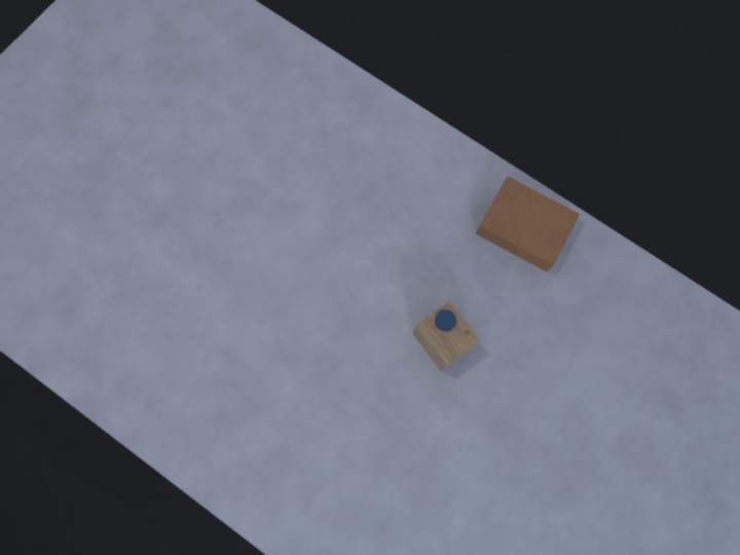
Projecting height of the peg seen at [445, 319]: 0.9 centimeters
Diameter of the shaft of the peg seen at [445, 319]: 3.4 centimeters
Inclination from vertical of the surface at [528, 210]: 90°
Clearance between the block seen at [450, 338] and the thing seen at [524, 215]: 14.9 centimeters
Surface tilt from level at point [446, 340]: 0°
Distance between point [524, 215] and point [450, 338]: 26.0 centimeters
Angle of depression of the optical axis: 74°
